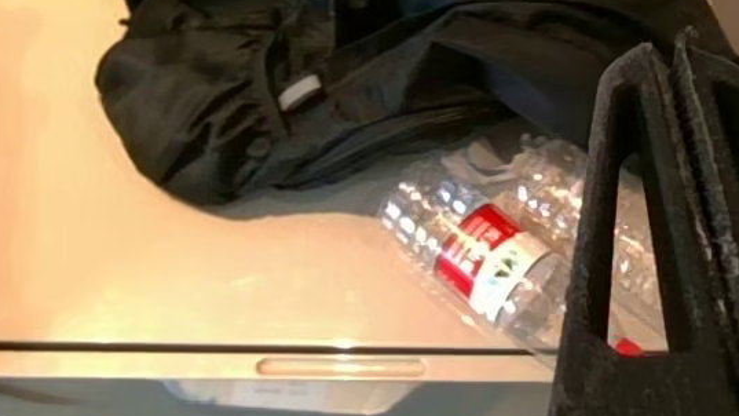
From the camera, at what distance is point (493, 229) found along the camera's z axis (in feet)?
1.923

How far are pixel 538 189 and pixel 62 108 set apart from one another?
0.423 meters

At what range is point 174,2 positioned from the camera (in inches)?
27.40

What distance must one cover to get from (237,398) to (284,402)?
36 millimetres

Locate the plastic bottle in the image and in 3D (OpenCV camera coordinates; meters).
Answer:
(489, 255), at (0.080, 0.032, 0.587)

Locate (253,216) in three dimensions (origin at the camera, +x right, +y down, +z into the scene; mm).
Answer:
(-84, 6, 714)

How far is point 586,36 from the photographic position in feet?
1.836

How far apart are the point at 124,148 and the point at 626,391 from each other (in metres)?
0.721

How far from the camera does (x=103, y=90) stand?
0.715 m

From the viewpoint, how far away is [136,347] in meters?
0.701

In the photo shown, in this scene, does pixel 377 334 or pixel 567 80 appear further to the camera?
pixel 377 334

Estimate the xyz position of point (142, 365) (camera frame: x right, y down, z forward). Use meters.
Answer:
(-0.157, 0.111, 0.696)

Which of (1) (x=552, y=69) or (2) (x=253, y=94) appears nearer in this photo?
(1) (x=552, y=69)

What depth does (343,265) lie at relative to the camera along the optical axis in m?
0.685

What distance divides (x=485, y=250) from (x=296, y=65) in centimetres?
20.2

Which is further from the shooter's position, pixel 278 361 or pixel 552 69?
pixel 278 361

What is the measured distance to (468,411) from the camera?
736 mm

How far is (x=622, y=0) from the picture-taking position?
570 millimetres
